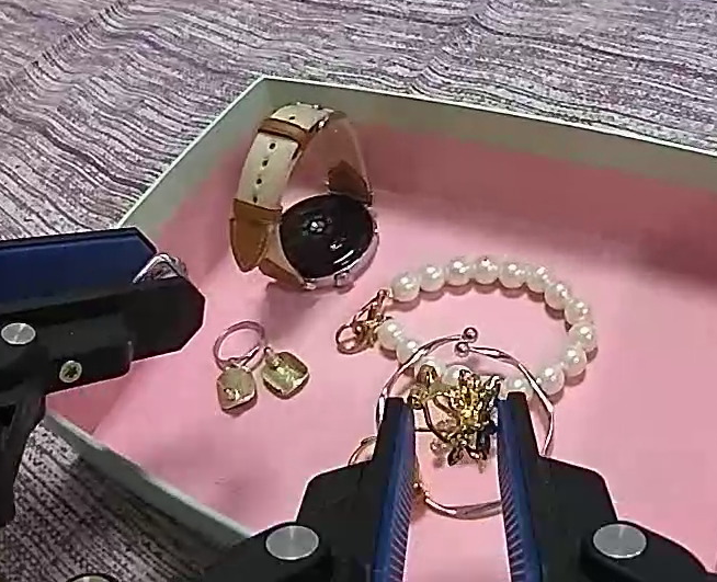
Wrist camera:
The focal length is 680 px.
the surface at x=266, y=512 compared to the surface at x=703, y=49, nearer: The surface at x=266, y=512.
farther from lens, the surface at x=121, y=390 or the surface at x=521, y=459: The surface at x=121, y=390.
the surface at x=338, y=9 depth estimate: 37cm.
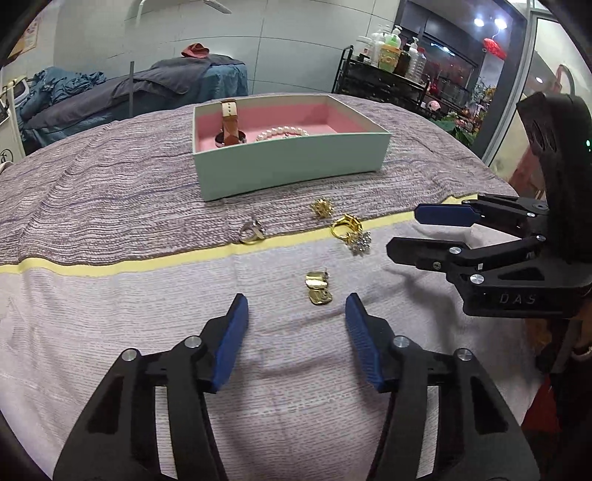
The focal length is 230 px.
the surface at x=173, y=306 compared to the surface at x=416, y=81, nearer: The surface at x=173, y=306.
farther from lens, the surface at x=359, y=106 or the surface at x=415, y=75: The surface at x=415, y=75.
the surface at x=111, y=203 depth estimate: 17cm.
